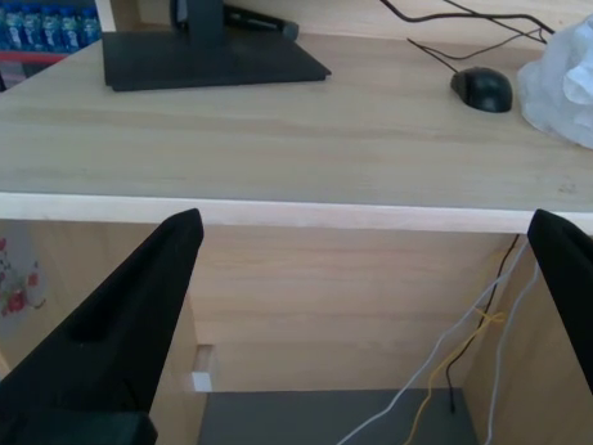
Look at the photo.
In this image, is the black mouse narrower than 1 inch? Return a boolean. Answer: False
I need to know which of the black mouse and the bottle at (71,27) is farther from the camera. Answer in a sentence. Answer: The bottle is the farther one.
